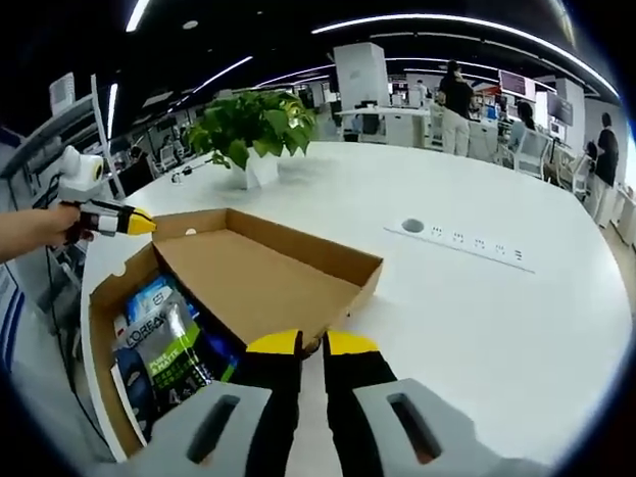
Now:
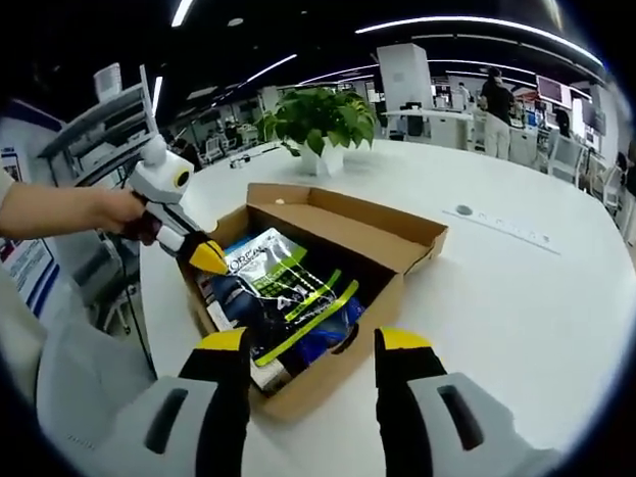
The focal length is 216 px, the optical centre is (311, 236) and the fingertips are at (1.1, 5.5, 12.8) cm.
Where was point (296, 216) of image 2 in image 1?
[206, 252]
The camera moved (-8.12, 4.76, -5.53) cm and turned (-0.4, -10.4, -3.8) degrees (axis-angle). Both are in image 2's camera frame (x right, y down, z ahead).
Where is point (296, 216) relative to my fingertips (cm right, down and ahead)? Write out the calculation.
Match in image 1: (206, 252)
Lens distortion: too large to triangulate
Estimated depth ≈ 33.2 cm
Right of the camera = (x - centre x) × depth / focal length = (296 - 311) × 33.2 / 216 = -2.3 cm
Down from the camera = (y - centre y) × depth / focal length = (216 - 236) × 33.2 / 216 = -3.1 cm
From the fingertips = (right, down, depth) - fingertips = (-2.3, -3.1, 33.2) - (1.1, 5.5, 12.8) = (-3.4, -8.6, 20.4) cm
Would the fingertips close on that exact spot? no
